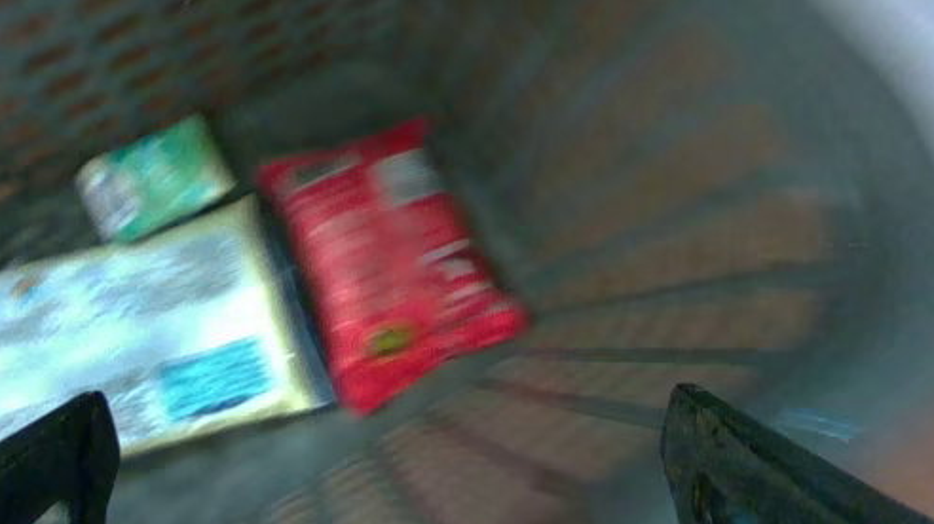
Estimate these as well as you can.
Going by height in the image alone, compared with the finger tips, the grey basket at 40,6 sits higher.
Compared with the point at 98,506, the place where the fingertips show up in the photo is higher.
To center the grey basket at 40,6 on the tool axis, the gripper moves 15.3 centimeters left and 3.3 centimeters up.
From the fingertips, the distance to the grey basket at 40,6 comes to 25.8 centimeters.
